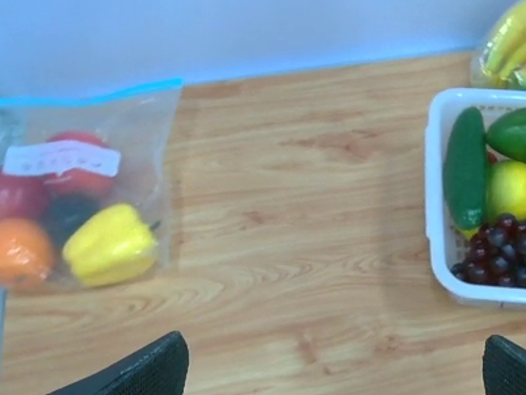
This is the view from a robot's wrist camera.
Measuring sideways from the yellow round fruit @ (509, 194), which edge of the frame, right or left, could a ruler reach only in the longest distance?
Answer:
left
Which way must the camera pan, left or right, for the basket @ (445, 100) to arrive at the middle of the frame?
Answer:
right
